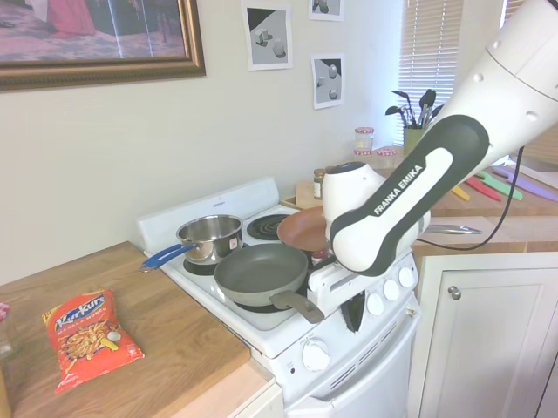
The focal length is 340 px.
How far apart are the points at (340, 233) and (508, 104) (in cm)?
23.9
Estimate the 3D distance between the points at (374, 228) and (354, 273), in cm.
22.4
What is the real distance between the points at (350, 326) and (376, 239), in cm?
32.5
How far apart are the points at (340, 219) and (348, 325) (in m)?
0.32
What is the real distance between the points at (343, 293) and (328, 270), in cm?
6.3
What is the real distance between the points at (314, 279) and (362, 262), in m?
0.16
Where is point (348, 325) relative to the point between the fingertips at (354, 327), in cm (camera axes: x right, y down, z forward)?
-1.3, -0.7, -0.3
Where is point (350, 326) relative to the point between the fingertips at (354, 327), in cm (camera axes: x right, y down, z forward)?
-1.0, -0.8, -1.2
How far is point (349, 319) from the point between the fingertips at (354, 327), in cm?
3.6
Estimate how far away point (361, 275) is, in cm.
64.6
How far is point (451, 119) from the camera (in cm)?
36.0
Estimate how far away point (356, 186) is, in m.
0.55
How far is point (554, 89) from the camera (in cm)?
32.0
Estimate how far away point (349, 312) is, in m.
0.67
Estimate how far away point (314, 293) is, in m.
0.60
